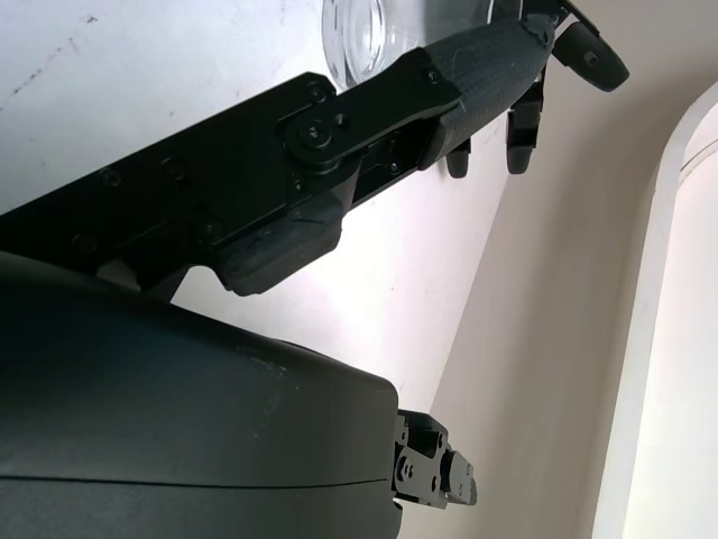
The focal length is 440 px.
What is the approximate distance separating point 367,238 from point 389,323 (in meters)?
0.11

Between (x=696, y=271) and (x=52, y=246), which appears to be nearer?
(x=52, y=246)

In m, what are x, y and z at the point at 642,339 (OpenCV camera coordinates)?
(0.399, 0.100, 0.637)

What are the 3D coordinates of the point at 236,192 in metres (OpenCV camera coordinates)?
(-0.023, -0.014, 0.078)

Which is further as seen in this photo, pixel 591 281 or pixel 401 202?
pixel 591 281

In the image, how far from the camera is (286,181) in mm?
81

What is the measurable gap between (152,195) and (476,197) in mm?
566

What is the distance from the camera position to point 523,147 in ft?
1.26

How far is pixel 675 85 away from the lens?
84.1 cm

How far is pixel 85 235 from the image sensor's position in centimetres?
6.9

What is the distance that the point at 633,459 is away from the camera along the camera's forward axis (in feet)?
1.95

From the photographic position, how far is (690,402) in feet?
2.27

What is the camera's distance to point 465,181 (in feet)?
1.74

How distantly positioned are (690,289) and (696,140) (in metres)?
0.25

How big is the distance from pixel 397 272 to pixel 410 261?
1.22 inches

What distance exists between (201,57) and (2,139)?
7.0 centimetres

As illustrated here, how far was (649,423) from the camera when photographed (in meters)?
0.69

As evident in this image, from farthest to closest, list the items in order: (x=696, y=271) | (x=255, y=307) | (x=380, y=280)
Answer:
(x=696, y=271), (x=380, y=280), (x=255, y=307)

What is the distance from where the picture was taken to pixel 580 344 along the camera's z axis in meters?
0.75

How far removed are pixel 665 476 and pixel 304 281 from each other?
2.346 feet

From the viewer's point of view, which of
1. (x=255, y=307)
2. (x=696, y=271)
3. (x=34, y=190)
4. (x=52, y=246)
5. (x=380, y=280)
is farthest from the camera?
(x=696, y=271)

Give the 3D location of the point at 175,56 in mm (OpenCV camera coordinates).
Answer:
(-64, -71, 145)

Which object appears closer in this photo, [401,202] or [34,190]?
[34,190]
